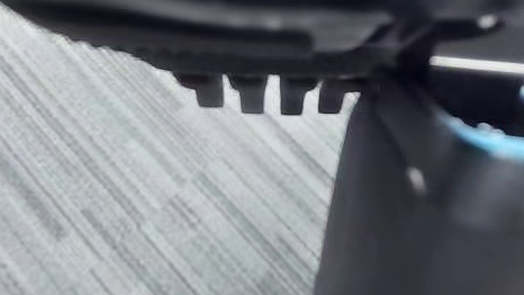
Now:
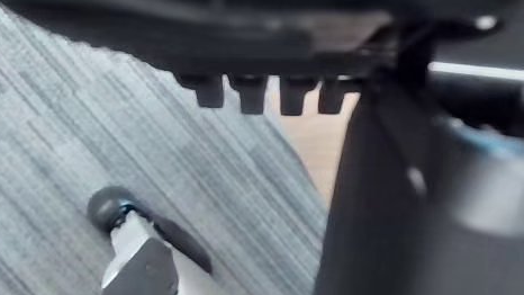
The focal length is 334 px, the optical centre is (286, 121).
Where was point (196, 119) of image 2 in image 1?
[273, 243]
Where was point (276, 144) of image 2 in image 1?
hidden
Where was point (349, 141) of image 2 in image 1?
on the gripper
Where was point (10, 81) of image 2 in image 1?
[73, 225]
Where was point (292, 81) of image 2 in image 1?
on the gripper
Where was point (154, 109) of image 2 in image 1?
[226, 237]
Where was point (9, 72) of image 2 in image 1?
[72, 215]
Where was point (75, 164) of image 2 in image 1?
out of view
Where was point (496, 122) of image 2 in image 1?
on the gripper
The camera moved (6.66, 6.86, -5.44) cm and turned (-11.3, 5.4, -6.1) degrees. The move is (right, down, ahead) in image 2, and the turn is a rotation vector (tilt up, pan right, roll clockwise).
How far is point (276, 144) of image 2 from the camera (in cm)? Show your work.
Same point in image 1: hidden, so can't triangulate
Depth by eye: about 55.5 cm
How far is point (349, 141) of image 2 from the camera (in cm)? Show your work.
Same point in image 1: it moves with the camera, so can't triangulate
Depth by eye: about 7.0 cm
